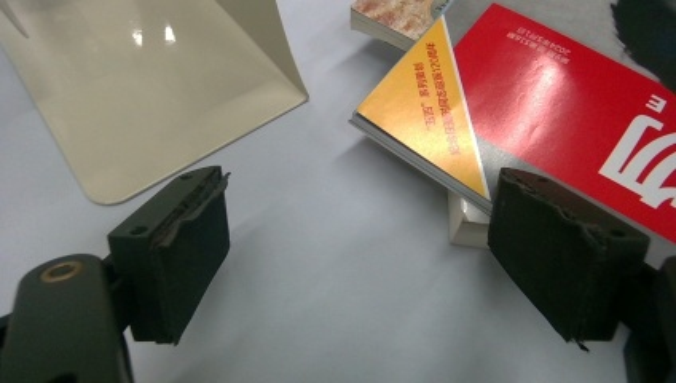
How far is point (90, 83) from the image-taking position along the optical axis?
138 mm

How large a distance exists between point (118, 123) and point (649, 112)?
0.18 meters

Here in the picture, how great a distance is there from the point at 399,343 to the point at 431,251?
31 mm

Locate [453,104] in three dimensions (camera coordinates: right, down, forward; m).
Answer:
(0.038, -0.028, 0.112)

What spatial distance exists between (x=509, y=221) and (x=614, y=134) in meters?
0.05

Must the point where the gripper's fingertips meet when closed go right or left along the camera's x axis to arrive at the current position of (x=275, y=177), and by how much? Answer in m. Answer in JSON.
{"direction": "left", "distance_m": 0.032}

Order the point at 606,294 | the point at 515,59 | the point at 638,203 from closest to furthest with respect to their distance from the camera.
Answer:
1. the point at 606,294
2. the point at 638,203
3. the point at 515,59

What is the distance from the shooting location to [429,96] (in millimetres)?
113

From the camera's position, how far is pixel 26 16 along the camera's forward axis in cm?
15.2

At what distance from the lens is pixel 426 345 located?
0.333 ft

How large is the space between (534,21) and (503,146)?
0.05 metres

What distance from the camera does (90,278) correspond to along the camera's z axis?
6.2cm

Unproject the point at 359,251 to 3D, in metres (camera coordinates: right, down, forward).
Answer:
(0.007, 0.020, 0.114)

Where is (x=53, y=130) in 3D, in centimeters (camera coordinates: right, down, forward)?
(-10.5, -2.3, 12.7)

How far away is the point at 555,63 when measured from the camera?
115 millimetres

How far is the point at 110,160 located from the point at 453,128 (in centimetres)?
11.9

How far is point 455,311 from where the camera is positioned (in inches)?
4.19

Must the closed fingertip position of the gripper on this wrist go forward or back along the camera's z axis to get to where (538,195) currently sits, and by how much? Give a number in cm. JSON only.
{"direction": "back", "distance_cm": 3.3}

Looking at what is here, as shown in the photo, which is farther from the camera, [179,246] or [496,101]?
[496,101]

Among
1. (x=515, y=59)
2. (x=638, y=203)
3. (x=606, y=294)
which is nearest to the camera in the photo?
(x=606, y=294)

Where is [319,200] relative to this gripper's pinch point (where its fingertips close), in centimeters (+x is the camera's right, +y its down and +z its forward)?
(-1.6, 0.1, 1.0)

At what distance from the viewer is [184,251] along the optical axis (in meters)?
0.07

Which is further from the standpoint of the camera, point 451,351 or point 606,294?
point 451,351

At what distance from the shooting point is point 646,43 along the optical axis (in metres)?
0.12

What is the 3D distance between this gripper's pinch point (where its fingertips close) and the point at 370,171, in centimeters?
1.9

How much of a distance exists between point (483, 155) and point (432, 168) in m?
0.02

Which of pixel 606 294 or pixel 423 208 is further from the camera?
pixel 423 208
